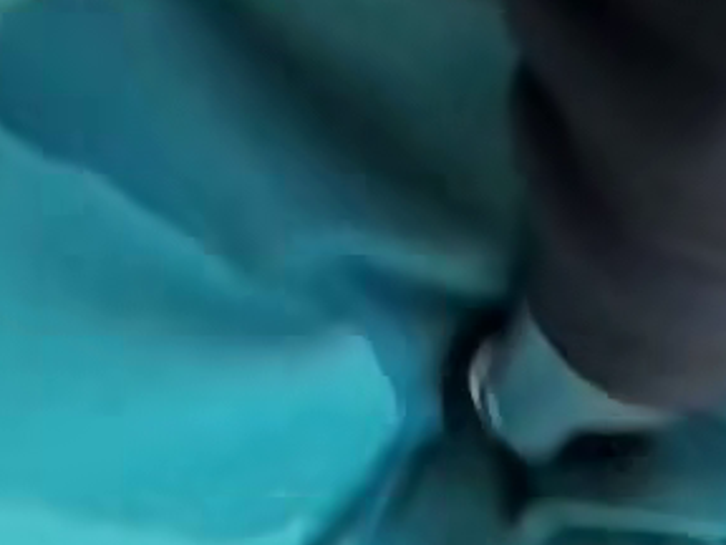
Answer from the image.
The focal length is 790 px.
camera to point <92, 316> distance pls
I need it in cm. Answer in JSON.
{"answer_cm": 13.5}
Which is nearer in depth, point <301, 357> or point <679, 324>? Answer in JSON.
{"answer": "point <679, 324>"}
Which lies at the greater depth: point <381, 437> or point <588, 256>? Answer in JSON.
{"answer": "point <381, 437>"}
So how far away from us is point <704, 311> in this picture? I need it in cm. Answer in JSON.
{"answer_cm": 7.8}
